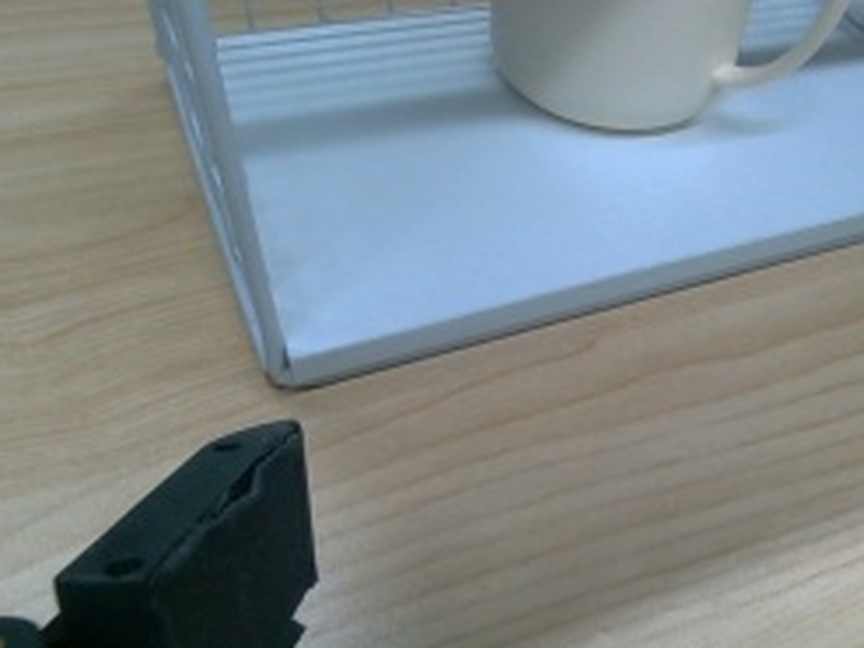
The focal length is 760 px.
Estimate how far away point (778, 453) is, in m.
0.200
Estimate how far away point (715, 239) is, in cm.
22.6
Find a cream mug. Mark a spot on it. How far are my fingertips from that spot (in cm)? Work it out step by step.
Where the fingertips would meet: at (589, 471), depth ≈ 11.4 cm
Cream mug: at (624, 61), depth ≈ 23.0 cm
Ahead = object depth - fingertip depth = 23.0 - 11.4 = 11.6 cm
Right of the fingertips ≈ 2.1 cm
Down from the fingertips ≈ -11.7 cm
Straight-line distance = sqrt(ahead^2 + right^2 + down^2) = sqrt(11.6^2 + 2.1^2 + (-11.7)^2) = 16.6 cm
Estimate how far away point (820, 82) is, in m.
0.285
